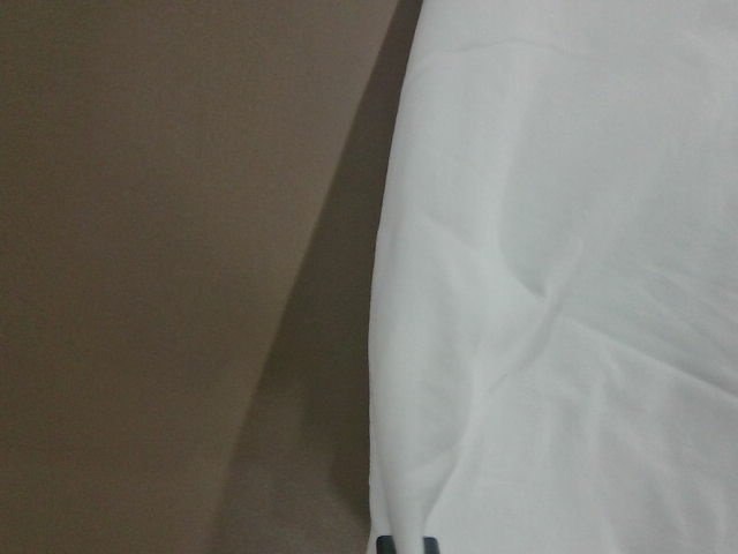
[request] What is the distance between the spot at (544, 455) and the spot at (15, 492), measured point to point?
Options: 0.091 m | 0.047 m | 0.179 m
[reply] 0.179 m
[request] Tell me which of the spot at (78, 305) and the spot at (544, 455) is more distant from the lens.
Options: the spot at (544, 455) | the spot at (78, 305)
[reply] the spot at (544, 455)
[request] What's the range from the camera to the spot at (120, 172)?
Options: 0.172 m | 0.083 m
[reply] 0.172 m
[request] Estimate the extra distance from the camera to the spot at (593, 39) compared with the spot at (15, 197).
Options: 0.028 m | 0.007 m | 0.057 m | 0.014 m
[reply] 0.057 m
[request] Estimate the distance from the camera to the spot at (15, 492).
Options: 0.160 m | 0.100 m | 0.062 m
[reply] 0.160 m
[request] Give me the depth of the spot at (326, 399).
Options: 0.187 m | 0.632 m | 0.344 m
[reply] 0.187 m
